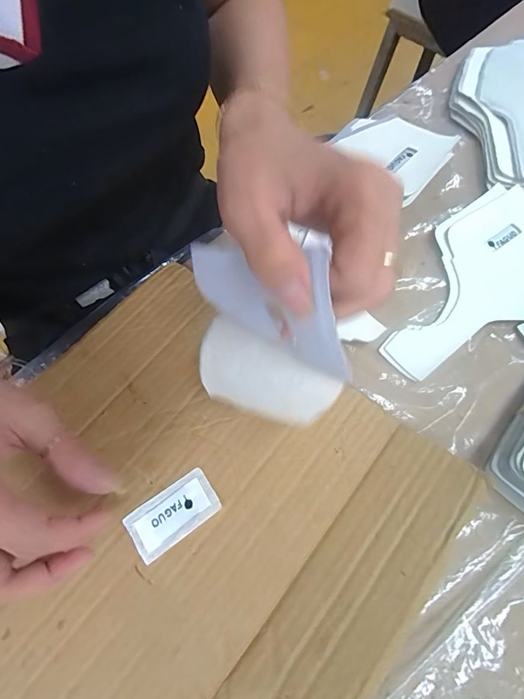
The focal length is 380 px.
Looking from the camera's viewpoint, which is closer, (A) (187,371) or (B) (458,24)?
(A) (187,371)

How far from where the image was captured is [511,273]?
310mm

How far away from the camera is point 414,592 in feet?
0.701

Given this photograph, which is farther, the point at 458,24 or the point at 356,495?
the point at 458,24

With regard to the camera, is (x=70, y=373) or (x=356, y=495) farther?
(x=70, y=373)

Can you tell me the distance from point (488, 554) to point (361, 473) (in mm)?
88

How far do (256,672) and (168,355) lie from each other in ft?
0.660

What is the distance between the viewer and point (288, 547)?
0.776ft

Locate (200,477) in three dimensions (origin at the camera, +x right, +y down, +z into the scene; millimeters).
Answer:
(-40, 84, 252)

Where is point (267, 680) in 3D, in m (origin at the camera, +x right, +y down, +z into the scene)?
(0.003, 0.179, 0.207)

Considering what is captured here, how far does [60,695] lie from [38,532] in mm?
113

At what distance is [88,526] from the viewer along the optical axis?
0.189 metres

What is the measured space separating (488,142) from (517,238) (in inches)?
4.22

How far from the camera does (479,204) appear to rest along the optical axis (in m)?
0.343

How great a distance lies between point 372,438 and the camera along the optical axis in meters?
0.261

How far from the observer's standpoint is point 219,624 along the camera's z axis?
0.220m

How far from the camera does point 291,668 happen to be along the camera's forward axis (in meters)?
0.208

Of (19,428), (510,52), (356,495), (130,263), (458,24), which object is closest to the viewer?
(19,428)

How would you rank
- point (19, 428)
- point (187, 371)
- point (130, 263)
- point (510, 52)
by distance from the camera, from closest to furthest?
point (19, 428)
point (187, 371)
point (130, 263)
point (510, 52)

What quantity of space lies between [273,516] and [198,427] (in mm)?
77

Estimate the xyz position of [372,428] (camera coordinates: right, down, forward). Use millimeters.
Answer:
(76, 54, 264)

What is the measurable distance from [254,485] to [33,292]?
0.730ft

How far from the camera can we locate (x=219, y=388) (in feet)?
0.800
